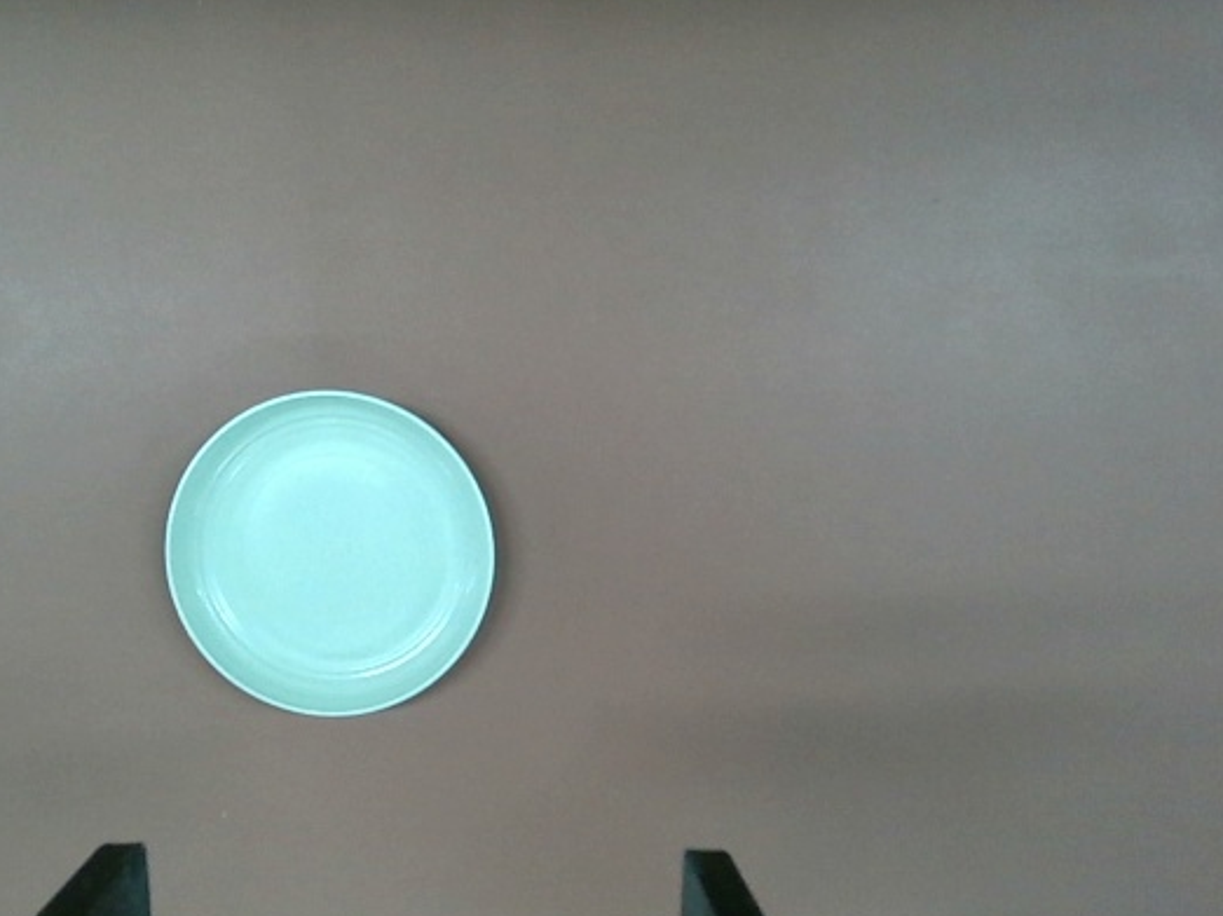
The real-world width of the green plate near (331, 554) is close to 201 mm.
